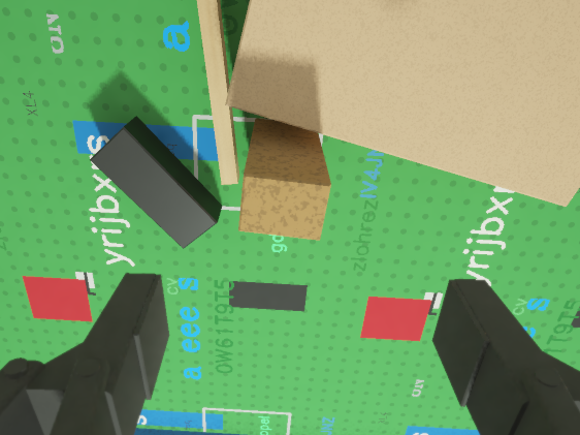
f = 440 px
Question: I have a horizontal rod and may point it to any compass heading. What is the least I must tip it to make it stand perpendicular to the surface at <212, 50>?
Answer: approx. 90°

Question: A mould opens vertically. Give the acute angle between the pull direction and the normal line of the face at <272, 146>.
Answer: approx. 90°

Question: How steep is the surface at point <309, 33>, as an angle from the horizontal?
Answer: approx. 0°

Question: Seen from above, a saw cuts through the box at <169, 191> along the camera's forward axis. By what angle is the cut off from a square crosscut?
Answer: approx. 52°

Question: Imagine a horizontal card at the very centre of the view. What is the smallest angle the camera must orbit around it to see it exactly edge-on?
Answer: approx. 64°

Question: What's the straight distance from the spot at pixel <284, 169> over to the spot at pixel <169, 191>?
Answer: approx. 8.4 centimeters

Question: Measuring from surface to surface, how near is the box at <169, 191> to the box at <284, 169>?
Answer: approx. 3.1 centimeters

